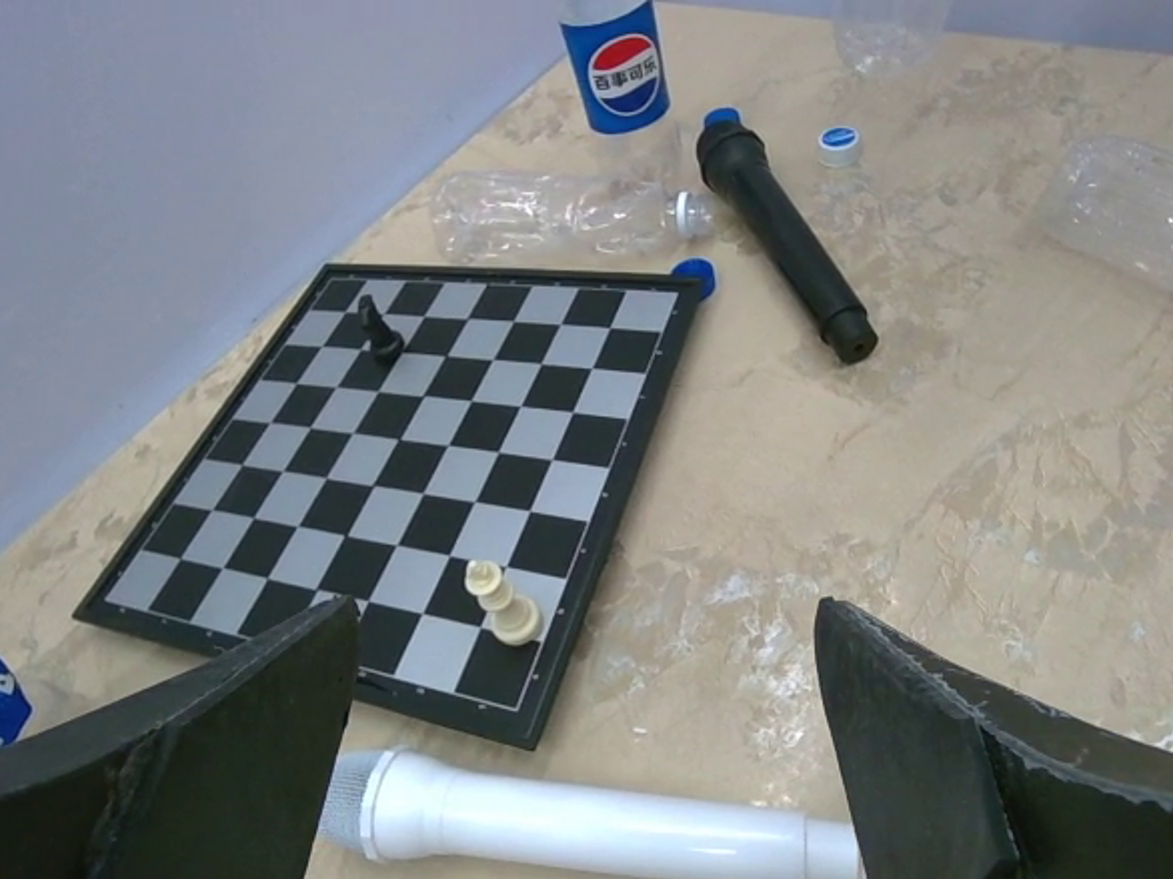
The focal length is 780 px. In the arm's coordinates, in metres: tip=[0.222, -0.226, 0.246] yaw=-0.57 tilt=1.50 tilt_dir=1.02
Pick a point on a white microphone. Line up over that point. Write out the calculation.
White microphone: pixel (399, 805)
Spot straight below the gripper: (729, 852)
Gap right in the picture ≈ -0.137 m
Gap up in the picture ≈ 0.023 m
Picture right, in the arm's axes = (cos(yaw), sin(yaw)) = (cos(-0.57), sin(-0.57)) = (0.842, -0.540)
Picture up, in the arm's axes = (-sin(yaw), cos(yaw)) = (0.540, 0.842)
Move = gap right × picture right + gap up × picture up = -0.137 × (0.842, -0.540) + 0.023 × (0.540, 0.842) = (-0.103, 0.093) m
Goal = tip + move = (0.222, -0.226) + (-0.103, 0.093) = (0.119, -0.133) m
Length of the move = √((-0.103)² + 0.093²) = 0.139 m
Lined up before the move (within 0.02 m)? 0.139 ≥ 0.02, so no
